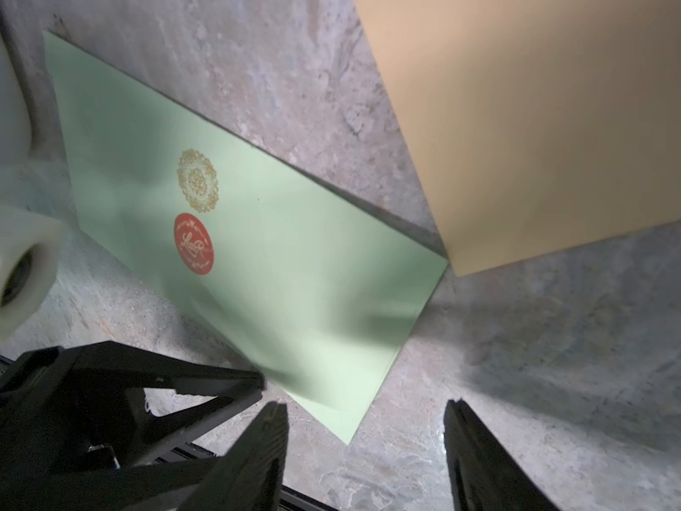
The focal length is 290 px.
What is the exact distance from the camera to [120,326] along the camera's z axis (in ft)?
0.727

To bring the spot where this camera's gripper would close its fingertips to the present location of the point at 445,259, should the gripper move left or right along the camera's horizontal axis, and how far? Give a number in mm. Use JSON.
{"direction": "right", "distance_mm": 27}

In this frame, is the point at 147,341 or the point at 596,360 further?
the point at 147,341

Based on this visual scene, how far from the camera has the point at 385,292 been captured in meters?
0.107

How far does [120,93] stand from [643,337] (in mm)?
212

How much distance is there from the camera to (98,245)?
0.636 feet

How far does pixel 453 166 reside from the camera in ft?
0.265

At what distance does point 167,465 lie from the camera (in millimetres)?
115

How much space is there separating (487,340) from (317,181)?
0.257ft

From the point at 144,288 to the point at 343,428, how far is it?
0.144m

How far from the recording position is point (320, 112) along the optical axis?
0.309 ft

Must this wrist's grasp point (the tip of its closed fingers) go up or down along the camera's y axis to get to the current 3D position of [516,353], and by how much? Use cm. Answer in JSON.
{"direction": "up", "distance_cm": 2.0}

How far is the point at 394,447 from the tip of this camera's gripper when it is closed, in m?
0.055

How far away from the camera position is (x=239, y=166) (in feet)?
0.385

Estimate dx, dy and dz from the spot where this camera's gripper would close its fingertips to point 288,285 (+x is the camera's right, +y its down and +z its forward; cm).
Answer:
(-3.0, -3.7, 3.3)

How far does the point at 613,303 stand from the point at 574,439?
0.050m

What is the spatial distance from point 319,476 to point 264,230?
0.464 ft

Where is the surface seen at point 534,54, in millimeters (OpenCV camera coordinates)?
(46, -44, 64)

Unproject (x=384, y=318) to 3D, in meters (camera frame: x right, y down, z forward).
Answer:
(0.018, 0.023, 0.111)

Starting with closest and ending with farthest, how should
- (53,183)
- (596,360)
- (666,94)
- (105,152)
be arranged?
1. (666,94)
2. (596,360)
3. (105,152)
4. (53,183)

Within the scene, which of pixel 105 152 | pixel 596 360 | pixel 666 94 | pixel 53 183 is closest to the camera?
pixel 666 94

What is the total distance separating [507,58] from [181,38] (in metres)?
0.113

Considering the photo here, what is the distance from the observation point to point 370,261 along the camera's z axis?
0.346 feet

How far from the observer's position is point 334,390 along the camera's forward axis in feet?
0.457

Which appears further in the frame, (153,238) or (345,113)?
(153,238)

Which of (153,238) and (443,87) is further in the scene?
(153,238)

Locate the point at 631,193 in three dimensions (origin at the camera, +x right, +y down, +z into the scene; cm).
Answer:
(7.1, -1.4, 6.4)
